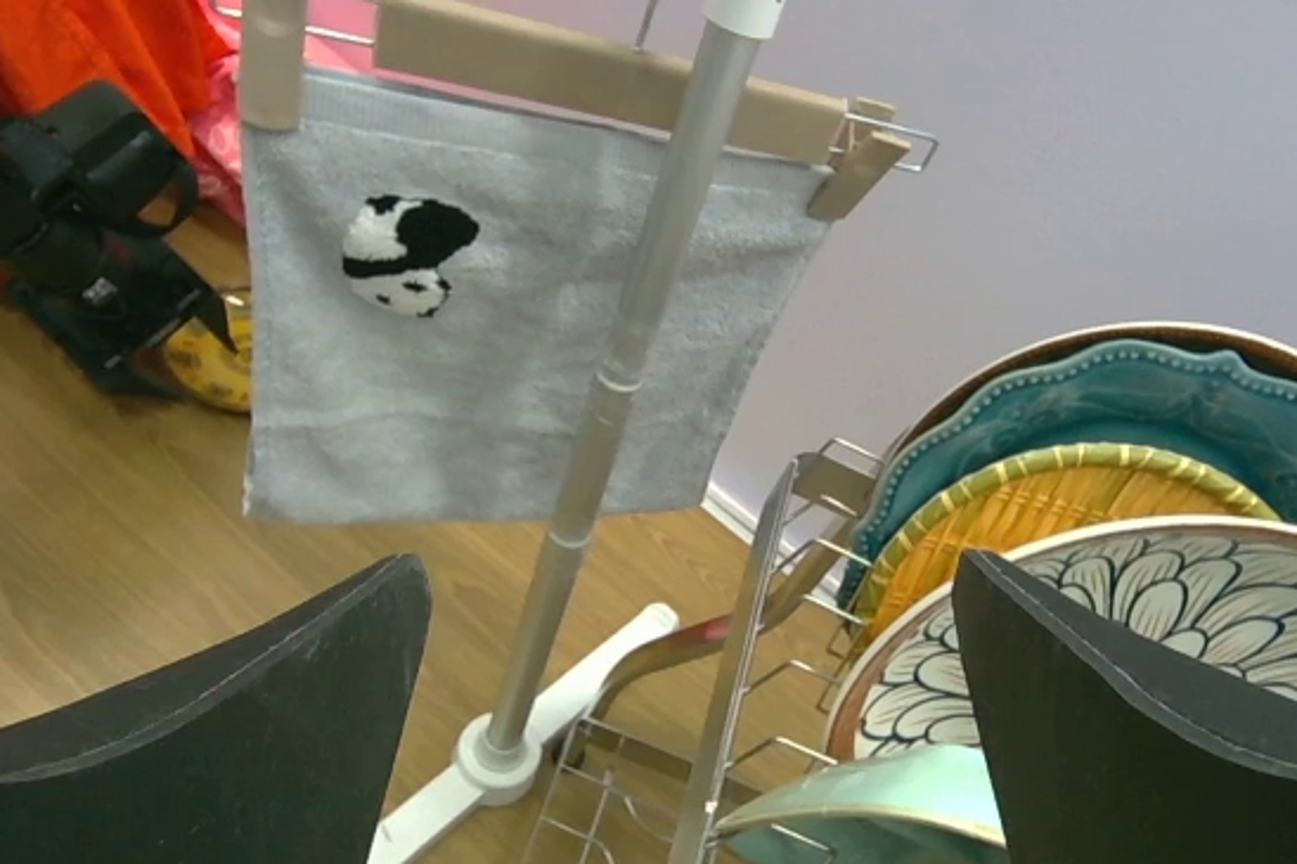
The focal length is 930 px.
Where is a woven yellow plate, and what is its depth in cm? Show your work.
Position in the image: (1049, 505)
Opposite edges: (864, 581), (1209, 464)
Span in the image = √((1209 - 864)² + (581 - 464)²) = 364 px
Actual span ≈ 13.1 cm
Distance from the camera = focal length × actual span / span in the image = 930 × 13.1 / 364 = 33.5 cm
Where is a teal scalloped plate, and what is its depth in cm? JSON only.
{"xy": [1146, 410], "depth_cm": 33.4}
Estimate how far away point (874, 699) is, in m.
0.31
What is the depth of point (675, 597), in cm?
80.5
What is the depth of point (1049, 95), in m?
0.60
